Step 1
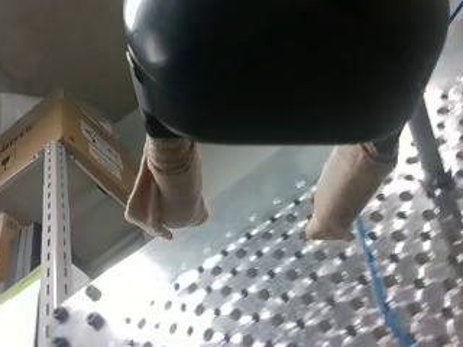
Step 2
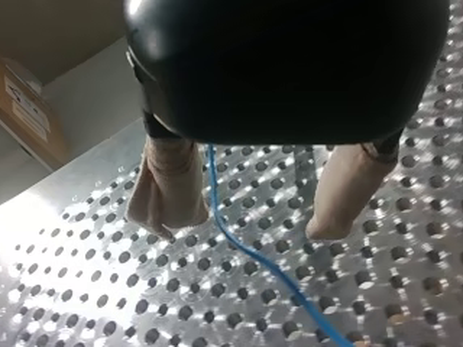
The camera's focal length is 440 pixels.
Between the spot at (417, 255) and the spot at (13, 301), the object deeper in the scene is the spot at (13, 301).
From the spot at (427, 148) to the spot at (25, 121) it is one hundred forty-five centimetres.
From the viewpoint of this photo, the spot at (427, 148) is twenty-three centimetres away.
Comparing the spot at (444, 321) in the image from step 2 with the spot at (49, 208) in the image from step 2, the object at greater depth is the spot at (49, 208) in the image from step 2.
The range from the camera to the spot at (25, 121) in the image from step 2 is one hundred forty-four centimetres.
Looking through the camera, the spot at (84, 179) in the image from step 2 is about thirty-four centimetres away.
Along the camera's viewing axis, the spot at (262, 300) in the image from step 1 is twenty-five centimetres out.
